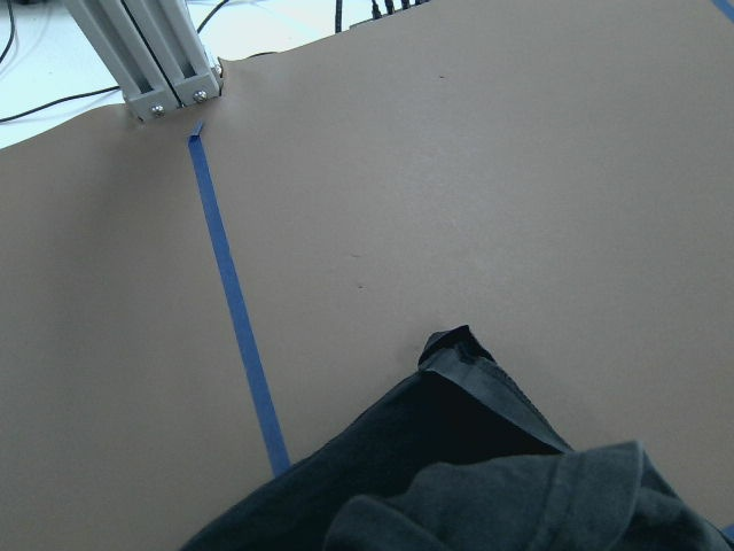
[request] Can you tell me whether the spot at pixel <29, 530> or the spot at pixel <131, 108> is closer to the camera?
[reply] The spot at pixel <29, 530> is nearer.
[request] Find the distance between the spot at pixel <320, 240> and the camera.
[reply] Looks like 339 mm.
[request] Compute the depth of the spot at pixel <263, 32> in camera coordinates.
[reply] The depth is 586 mm.
